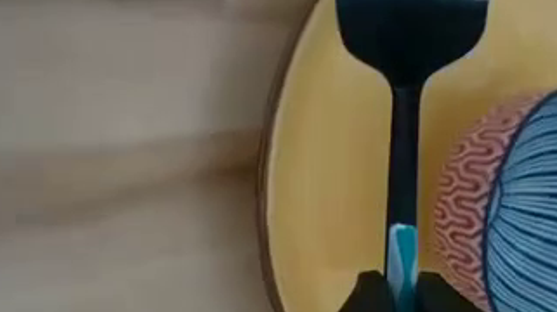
Q1. How far from the camera would you say the surface at (500, 85) is? Round it.
A1. 0.31 m

Q2. What's the camera depth reading for the surface at (405, 229)? Round it.
A2. 0.10 m

Q3. At what distance from the camera does the surface at (280, 292) appear? Round it.
A3. 0.23 m

Q4. Please identify which of the surface at (519, 172) and the surface at (101, 222) is nearest the camera.
A4. the surface at (101, 222)

